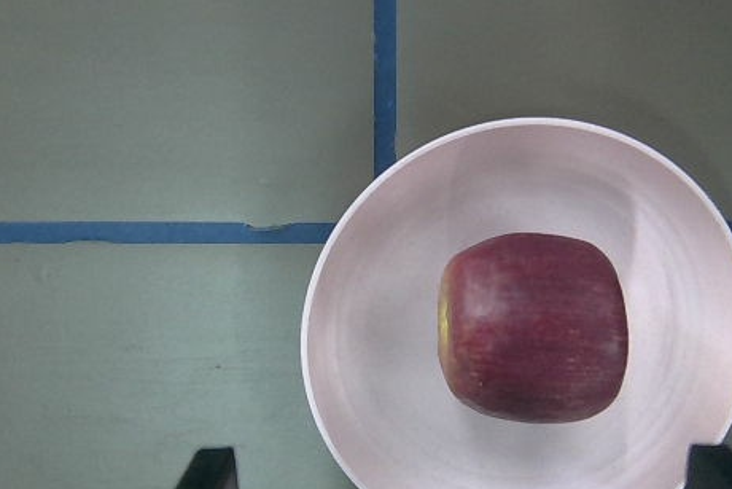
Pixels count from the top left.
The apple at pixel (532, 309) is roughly 7.1 cm across.
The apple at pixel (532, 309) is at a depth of 26.5 cm.
